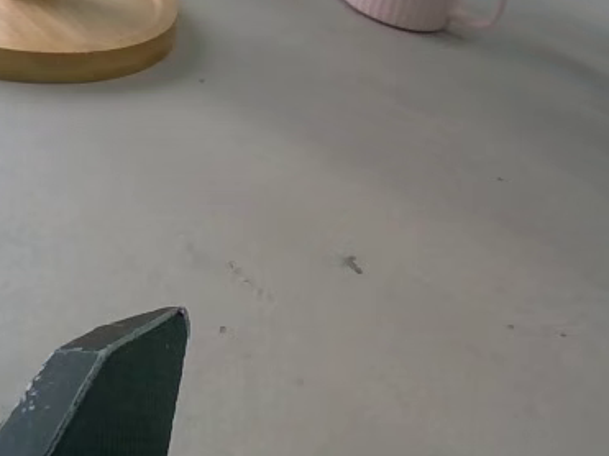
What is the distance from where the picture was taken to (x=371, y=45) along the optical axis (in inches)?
14.69

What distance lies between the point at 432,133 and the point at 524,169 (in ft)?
0.15

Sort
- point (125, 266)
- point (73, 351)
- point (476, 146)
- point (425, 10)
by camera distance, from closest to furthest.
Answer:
point (73, 351)
point (125, 266)
point (476, 146)
point (425, 10)

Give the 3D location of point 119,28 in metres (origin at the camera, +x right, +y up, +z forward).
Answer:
(-0.078, 0.084, 0.291)

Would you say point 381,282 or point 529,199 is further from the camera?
point 529,199

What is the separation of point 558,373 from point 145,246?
13.5 cm

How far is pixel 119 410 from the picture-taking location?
0.07 metres

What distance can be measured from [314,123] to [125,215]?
4.15 inches

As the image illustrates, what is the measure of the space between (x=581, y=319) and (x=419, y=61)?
0.20 metres

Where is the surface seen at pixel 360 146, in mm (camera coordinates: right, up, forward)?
(24, 34, 280)

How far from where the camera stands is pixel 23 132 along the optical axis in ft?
0.77

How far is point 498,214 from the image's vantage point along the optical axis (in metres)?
0.26

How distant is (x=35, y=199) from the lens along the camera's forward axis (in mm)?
208

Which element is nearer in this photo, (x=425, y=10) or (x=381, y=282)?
(x=381, y=282)

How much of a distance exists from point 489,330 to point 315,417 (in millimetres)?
73

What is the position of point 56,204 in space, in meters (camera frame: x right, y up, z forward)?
(-0.076, 0.007, 0.209)

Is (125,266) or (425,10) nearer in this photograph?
(125,266)

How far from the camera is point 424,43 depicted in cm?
39.5

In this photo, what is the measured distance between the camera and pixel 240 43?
13.17 inches

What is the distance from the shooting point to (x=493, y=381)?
0.619ft

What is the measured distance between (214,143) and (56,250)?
0.08 m

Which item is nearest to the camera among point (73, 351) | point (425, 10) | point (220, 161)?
point (73, 351)

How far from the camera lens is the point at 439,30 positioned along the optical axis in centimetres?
41.8
